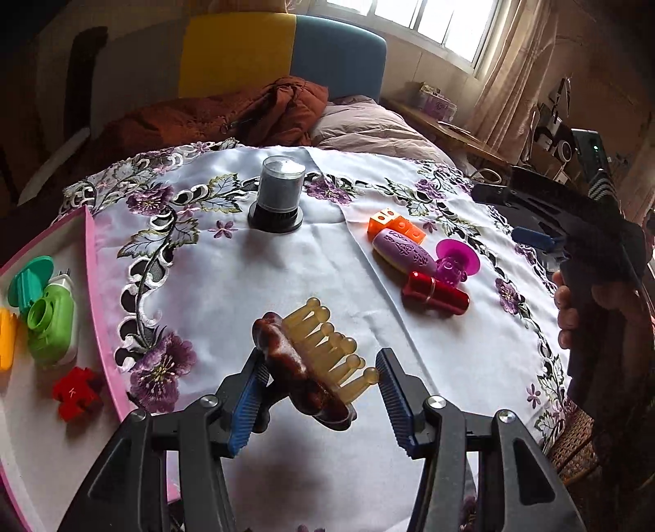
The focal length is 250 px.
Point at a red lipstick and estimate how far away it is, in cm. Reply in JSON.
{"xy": [433, 293], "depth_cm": 21.7}
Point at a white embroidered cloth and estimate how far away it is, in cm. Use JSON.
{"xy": [245, 278], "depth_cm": 20.2}
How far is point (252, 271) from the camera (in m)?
0.21
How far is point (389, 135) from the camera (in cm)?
54.1
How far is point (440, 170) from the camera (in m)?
0.49
